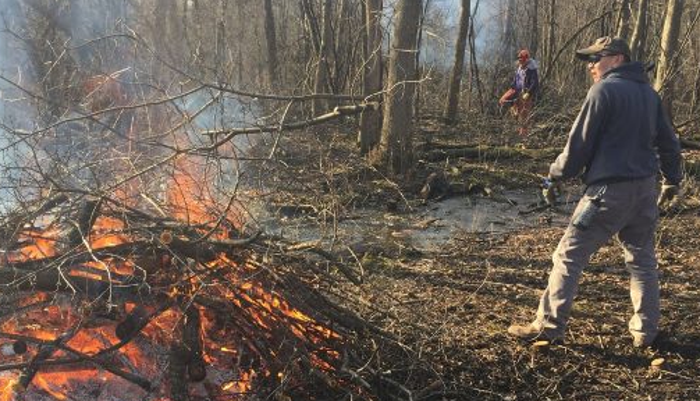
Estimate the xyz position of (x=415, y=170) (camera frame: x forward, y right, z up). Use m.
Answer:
(10.04, 0.93, 0.43)

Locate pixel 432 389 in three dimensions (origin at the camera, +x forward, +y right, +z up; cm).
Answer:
(359, 42, -97)

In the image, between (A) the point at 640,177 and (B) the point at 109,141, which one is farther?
(B) the point at 109,141

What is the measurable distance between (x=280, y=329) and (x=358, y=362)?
44cm

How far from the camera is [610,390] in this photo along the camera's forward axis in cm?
383

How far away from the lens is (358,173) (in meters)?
9.80

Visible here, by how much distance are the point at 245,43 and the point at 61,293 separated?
23065 millimetres

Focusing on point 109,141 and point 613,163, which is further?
point 109,141

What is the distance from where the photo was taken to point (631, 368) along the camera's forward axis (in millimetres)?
4057

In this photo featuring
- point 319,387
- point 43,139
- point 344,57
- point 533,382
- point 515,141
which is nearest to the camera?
point 319,387

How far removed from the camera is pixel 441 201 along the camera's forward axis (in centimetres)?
912

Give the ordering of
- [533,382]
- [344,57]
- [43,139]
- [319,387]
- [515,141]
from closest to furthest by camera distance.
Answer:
[319,387] → [533,382] → [43,139] → [515,141] → [344,57]

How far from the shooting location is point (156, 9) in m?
16.0

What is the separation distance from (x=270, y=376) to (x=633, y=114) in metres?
2.51

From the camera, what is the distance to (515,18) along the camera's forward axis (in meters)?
25.1

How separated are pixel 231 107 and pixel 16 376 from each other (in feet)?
14.5

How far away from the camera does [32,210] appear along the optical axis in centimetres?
349

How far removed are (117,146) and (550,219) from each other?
511 centimetres

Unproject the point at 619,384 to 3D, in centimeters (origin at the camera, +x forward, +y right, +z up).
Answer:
(388, 148, -101)

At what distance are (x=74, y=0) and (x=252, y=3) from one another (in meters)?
9.83

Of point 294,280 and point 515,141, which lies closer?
point 294,280

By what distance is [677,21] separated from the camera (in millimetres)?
11573

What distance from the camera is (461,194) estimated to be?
31.0 feet
